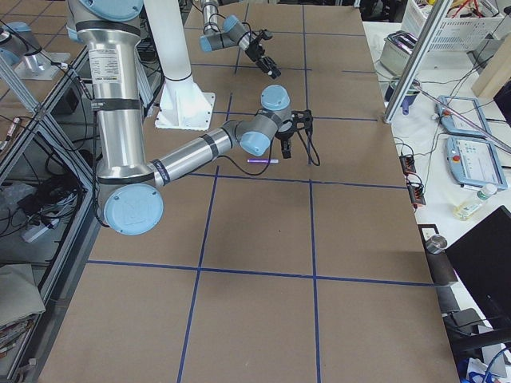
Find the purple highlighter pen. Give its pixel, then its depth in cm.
(257, 161), 129.2 cm
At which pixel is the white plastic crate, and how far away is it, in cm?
(465, 22), 183.0 cm
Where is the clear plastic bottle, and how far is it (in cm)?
(465, 210), 120.8 cm
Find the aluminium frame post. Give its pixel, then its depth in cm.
(437, 18), 102.9 cm
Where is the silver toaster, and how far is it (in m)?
(398, 46), 1.759 m
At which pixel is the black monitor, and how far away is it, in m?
(481, 259), 0.858 m
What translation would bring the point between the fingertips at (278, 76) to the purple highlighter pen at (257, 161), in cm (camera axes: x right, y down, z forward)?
-9.5, 39.1, -5.4
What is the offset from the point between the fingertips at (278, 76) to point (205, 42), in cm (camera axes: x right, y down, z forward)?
-33.8, -17.4, 3.6
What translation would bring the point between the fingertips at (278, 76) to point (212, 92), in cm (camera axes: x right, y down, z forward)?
-32.9, 0.6, 21.0
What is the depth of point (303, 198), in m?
1.19
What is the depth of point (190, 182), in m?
1.23
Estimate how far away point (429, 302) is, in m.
0.96
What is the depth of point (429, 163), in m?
1.42
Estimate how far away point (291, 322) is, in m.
0.93
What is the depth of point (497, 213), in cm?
78.2
